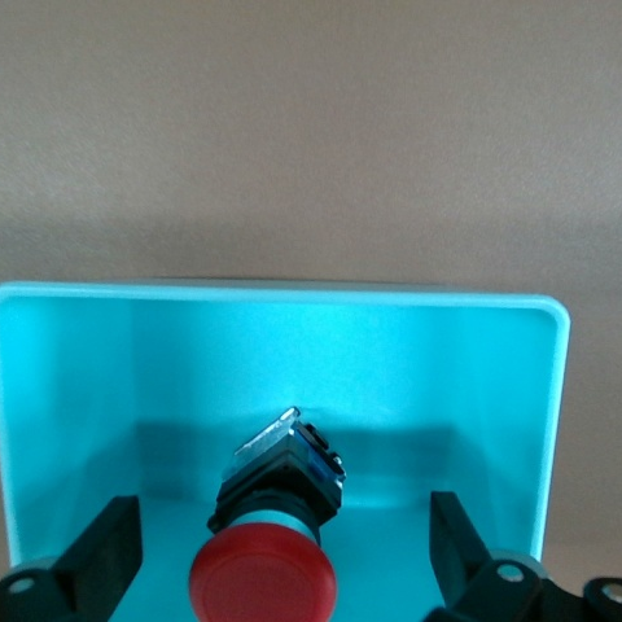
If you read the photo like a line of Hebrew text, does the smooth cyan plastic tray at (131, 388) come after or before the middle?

after

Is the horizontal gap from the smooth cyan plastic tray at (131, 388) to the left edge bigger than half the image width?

no

